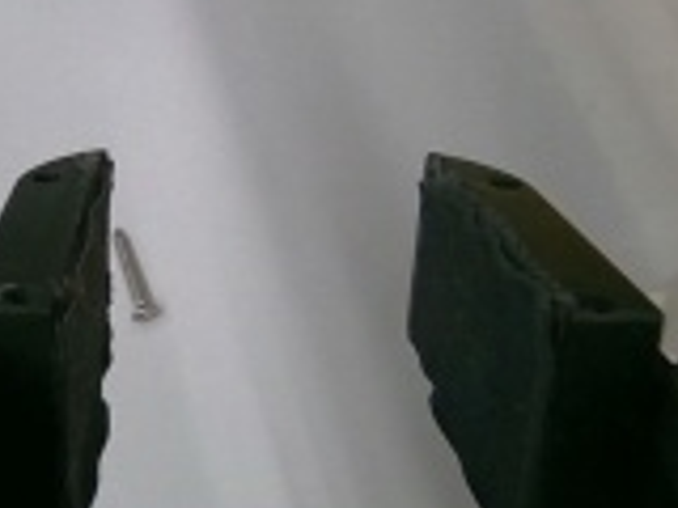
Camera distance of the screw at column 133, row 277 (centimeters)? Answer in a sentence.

Looking through the camera, the screw at column 133, row 277 is about 22.5 cm away.

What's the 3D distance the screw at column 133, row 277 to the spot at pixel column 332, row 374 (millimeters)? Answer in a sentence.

The distance from the screw at column 133, row 277 to the spot at pixel column 332, row 374 is 53 mm.

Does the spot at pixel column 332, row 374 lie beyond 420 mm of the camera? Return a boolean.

False

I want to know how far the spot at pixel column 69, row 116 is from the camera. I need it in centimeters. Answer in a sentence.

The z-distance from the camera to the spot at pixel column 69, row 116 is 23.7 cm.

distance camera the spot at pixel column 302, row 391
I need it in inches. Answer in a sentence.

The depth of the spot at pixel column 302, row 391 is 8.7 in.

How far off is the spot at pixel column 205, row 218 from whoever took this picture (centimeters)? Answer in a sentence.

Measured from the camera, the spot at pixel column 205, row 218 is 23.1 cm away.

